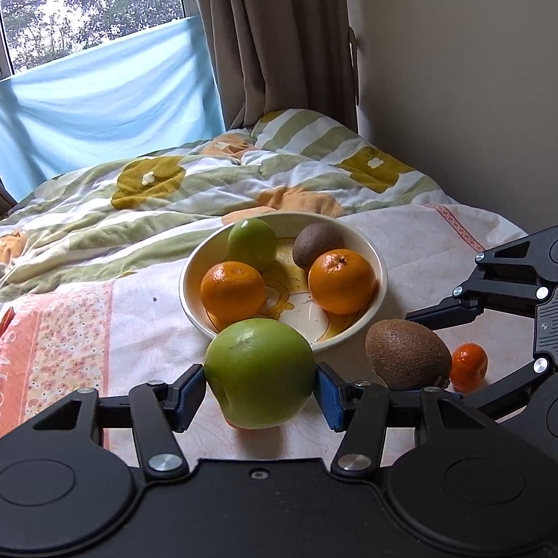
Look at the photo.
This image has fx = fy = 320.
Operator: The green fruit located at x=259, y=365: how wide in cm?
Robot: 4.9 cm
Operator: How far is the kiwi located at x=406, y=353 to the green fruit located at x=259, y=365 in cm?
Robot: 9.3 cm
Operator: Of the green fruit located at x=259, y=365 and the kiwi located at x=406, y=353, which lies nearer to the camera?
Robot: The green fruit
